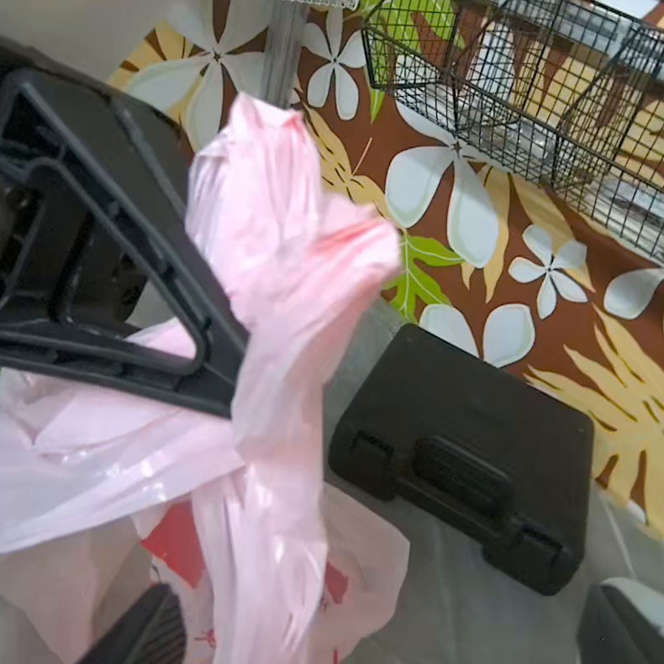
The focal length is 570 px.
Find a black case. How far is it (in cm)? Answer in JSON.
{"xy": [451, 435], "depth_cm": 52.2}
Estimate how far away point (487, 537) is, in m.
0.487
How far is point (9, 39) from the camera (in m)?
0.125
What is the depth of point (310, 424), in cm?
12.0
